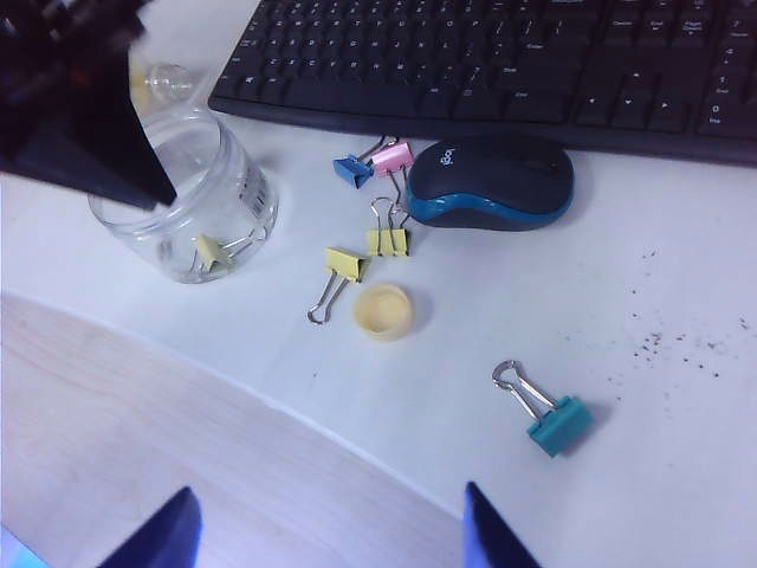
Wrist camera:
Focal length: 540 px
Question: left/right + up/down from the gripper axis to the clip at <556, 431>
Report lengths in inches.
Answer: Move the gripper 3.3 in right and 3.9 in down.

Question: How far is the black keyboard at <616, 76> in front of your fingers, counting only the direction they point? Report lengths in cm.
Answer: 27.3 cm more.

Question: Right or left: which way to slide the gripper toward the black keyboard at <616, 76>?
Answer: I'd say right.

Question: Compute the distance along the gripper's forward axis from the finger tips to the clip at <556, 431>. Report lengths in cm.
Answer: 10.9 cm along the approach axis.

